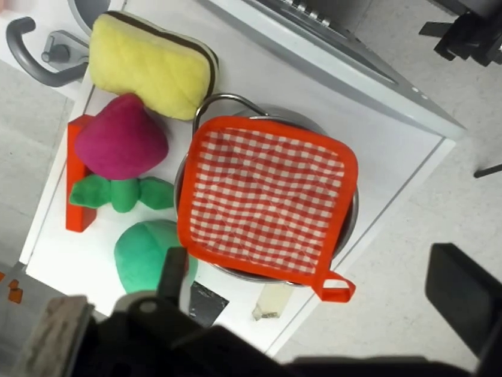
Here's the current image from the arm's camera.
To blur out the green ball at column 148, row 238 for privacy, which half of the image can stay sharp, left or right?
right
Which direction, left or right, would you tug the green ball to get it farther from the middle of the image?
left
